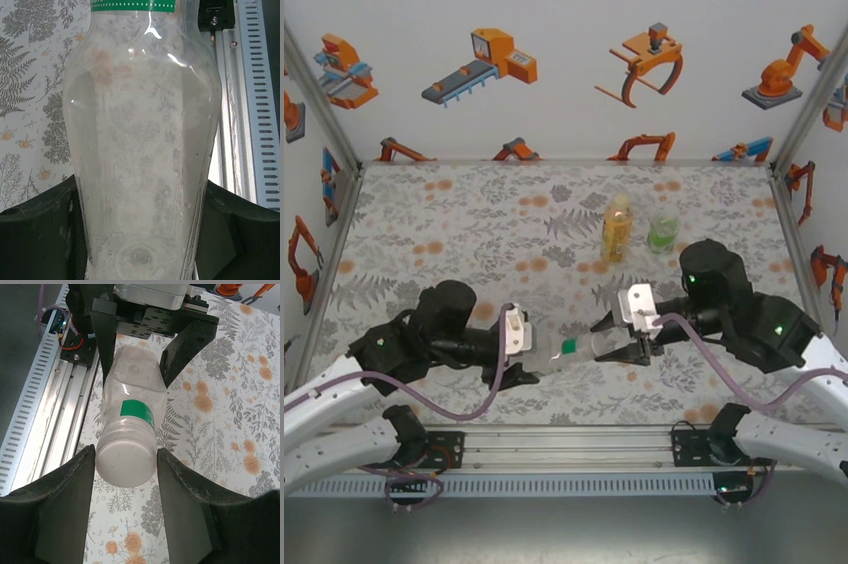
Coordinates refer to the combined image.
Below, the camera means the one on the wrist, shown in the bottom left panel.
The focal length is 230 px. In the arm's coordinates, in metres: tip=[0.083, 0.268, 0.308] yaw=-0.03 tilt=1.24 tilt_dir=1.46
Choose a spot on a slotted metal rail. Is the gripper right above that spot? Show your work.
Slotted metal rail: pixel (45, 430)
Where the gripper would land: (125, 452)
Gap right in the image ≈ -0.095 m
Gap up in the image ≈ 0.108 m
Image right, in the arm's axes = (cos(yaw), sin(yaw)) = (cos(-0.03), sin(-0.03)) = (1.000, -0.030)
Image up, in the arm's axes = (-sin(yaw), cos(yaw)) = (0.030, 1.000)
Move = gap right × image right + gap up × image up = -0.095 × (1.000, -0.030) + 0.108 × (0.030, 1.000) = (-0.092, 0.111) m
New position = tip + move = (0.083, 0.268) + (-0.092, 0.111) = (-0.009, 0.379) m
Length of the move = √((-0.092)² + 0.111²) = 0.144 m
Lined up (within 0.02 m)? 0.144 ≥ 0.02, so no
